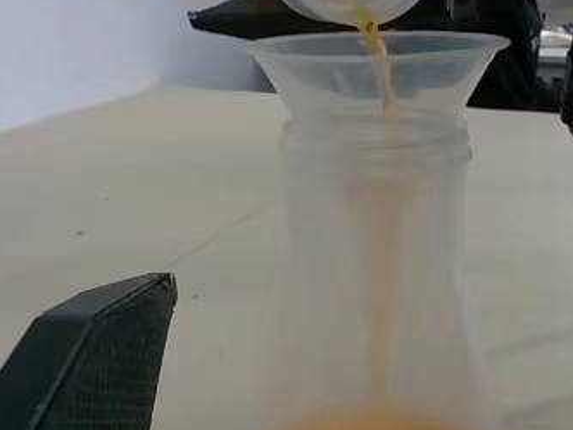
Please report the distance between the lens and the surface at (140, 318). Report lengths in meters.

It's 0.089 m away.

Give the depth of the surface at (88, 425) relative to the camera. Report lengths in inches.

The depth is 2.8 in.

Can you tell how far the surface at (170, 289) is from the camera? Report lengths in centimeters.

10.4 cm from the camera.

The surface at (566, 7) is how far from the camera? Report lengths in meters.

About 0.165 m.

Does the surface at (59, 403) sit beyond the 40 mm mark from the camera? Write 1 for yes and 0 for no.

1

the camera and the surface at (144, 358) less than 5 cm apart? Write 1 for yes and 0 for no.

0

